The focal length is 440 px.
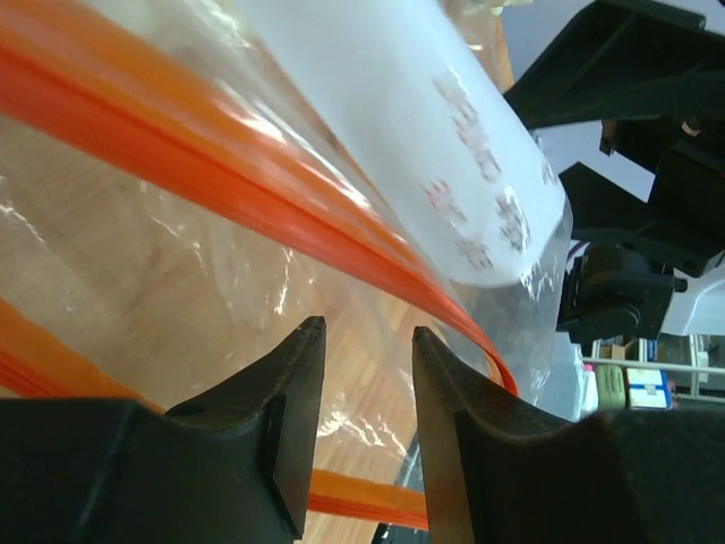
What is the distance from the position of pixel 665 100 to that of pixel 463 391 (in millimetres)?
169

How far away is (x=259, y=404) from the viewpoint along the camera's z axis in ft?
0.252

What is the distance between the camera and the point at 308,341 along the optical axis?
0.119 metres

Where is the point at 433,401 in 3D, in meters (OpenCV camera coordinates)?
(0.013, 0.027, 0.093)

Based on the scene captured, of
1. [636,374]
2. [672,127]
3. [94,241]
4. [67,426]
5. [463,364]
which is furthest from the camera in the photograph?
[636,374]

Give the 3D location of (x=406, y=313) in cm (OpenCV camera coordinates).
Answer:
(2.5, 2.5, 29.8)

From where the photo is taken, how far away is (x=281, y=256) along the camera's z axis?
0.201 metres

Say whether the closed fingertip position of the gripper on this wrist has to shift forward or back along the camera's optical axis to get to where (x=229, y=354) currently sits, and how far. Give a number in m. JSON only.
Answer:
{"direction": "forward", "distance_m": 0.026}

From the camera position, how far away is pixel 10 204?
0.117m

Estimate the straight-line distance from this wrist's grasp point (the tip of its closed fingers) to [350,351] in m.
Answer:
0.097

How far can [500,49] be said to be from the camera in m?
0.501

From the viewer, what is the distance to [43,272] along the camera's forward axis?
122 millimetres

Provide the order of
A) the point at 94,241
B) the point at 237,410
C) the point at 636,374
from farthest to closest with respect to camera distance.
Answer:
the point at 636,374
the point at 94,241
the point at 237,410

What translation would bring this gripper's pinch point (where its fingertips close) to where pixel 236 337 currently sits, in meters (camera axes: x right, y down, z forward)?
(-0.053, 0.006, 0.029)

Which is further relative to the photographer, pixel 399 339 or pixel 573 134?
pixel 573 134

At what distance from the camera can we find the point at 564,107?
19.6cm

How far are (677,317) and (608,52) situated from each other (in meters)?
0.241

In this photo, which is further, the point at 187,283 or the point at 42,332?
the point at 187,283

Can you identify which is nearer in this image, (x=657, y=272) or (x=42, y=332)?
(x=42, y=332)

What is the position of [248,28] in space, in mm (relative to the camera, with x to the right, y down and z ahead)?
(-51, -104, 184)

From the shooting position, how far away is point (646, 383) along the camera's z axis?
3585 millimetres

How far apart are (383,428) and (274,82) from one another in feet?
0.660

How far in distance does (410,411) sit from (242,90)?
8.66 inches

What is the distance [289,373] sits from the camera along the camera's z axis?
0.313 ft

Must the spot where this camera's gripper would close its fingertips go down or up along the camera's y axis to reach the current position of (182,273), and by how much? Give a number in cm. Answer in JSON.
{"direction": "up", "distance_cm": 1.9}

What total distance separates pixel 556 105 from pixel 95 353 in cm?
20.6

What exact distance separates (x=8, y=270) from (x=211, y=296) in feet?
0.211
